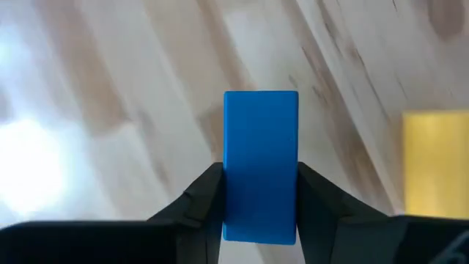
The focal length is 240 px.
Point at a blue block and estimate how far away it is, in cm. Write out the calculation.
Position in the image: (261, 112)
Edge pixels: (259, 242), (261, 91)
Apparent size = √((261 - 259)² + (242 - 91)²) = 151 px
Actual size ≈ 5.8 cm
Depth = focal length × actual size / apparent size = 240 × 5.8 / 151 = 9.2 cm
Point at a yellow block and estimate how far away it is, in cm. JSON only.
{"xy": [435, 130], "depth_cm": 10.7}
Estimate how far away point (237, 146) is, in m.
0.093
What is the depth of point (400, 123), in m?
0.133
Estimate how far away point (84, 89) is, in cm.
16.8
